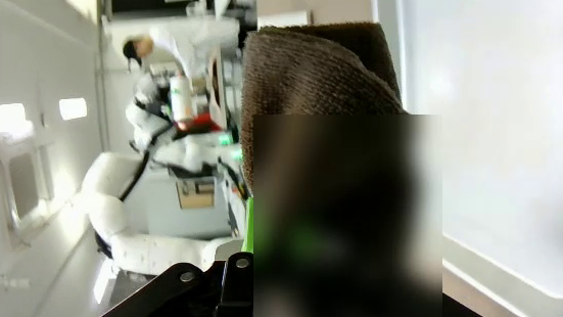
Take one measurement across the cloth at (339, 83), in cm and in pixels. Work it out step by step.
Physical span ≈ 6.8 cm
Edges: (242, 109), (393, 70)
Span in pixels = √((393 - 242)² + (109 - 70)²) = 156 px
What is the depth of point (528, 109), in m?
0.242
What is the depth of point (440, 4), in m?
0.337
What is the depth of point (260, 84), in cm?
15.0
